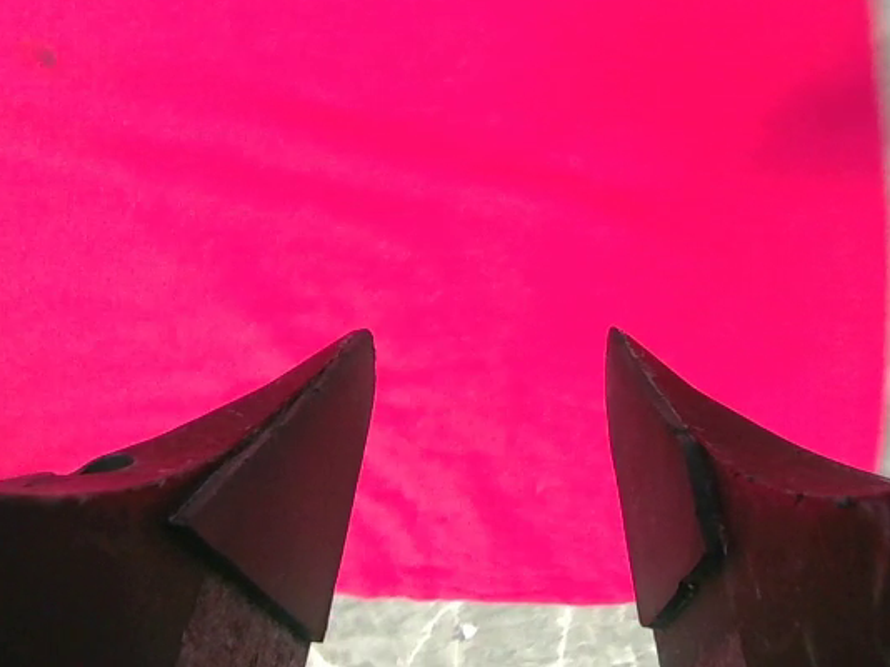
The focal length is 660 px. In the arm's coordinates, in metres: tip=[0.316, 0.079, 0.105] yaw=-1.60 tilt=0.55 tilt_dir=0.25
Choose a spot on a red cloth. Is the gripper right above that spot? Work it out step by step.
Red cloth: at (480, 117)
Where the gripper would land: (542, 227)
Error right in the picture: about -0.021 m
Error up in the picture: about 0.038 m
Picture right, in the arm's axes = (cos(yaw), sin(yaw)) = (cos(-1.60), sin(-1.60)) = (-0.029, -1.000)
Picture up, in the arm's axes = (-sin(yaw), cos(yaw)) = (1.000, -0.029)
Move = error right * picture right + error up * picture up = -0.021 * (-0.029, -1.000) + 0.038 * (1.000, -0.029) = (0.039, 0.020) m
Goal = tip + move = (0.316, 0.079) + (0.039, 0.020) = (0.355, 0.099) m
Length of the move = sqrt(0.039^2 + 0.020^2) = 0.044 m
Lined up (within 0.02 m)? 0.044 >= 0.02, so no
